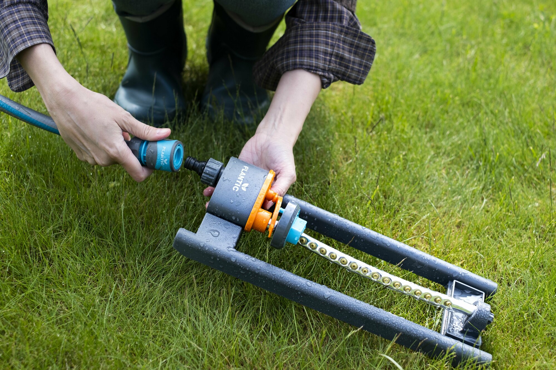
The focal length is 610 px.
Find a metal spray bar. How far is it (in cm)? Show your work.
Location: (384, 276)
Edge pixels: (299, 241), (471, 313)
Size in the image = sqrt((471 - 299)^2 + (313 - 241)^2) = 186 px
True size: about 21.4 cm
Distance from the camera = focal length * true size / size in the image = 610 * 21.4 / 186 = 70.2 cm
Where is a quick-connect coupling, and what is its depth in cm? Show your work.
Location: (158, 154)
Edge pixels: (127, 145), (183, 159)
Size in the image = sqrt((183 - 127)^2 + (159 - 145)^2) = 58 px
True size: about 6.7 cm
Distance from the camera = focal length * true size / size in the image = 610 * 6.7 / 58 = 70.5 cm
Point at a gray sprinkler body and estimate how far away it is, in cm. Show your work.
Location: (324, 297)
Edge pixels: (204, 215), (482, 328)
Size in the image = sqrt((482 - 204)^2 + (328 - 215)^2) = 300 px
True size: about 33.4 cm
Distance from the camera = focal length * true size / size in the image = 610 * 33.4 / 300 = 67.9 cm
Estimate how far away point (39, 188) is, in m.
0.779
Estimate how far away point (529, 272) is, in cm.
78.7
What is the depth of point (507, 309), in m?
0.744
